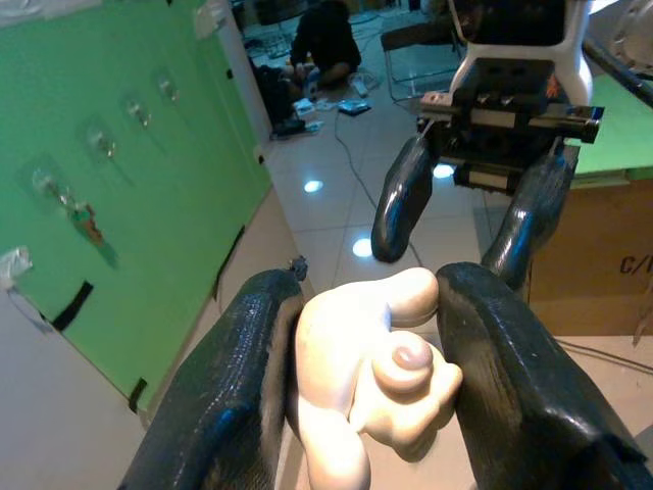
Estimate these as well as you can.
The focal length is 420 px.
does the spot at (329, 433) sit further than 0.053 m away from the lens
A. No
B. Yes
B. Yes
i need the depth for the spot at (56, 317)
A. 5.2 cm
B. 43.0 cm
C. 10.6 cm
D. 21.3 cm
B. 43.0 cm
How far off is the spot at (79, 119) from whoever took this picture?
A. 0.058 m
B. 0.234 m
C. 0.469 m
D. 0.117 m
C. 0.469 m
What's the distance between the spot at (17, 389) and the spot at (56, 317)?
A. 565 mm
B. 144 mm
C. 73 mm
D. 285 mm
C. 73 mm
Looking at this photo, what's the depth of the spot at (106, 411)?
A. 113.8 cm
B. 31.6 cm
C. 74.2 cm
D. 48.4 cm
D. 48.4 cm
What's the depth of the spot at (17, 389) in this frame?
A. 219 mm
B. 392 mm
B. 392 mm
